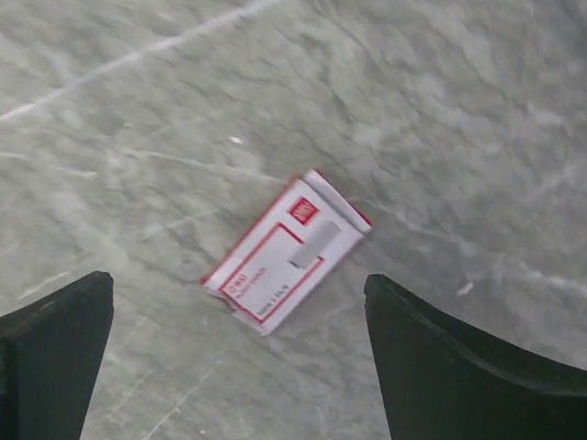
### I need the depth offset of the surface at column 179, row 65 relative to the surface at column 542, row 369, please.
4.9 inches

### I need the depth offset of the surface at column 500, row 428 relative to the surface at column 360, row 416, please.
-7.1 inches

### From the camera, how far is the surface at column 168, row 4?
7.7 inches

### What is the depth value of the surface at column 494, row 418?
2.7 inches

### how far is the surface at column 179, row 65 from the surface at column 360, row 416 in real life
7.6 inches

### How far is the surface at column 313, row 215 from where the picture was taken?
8.2 inches

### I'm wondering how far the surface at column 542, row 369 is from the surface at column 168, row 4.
7.4 inches

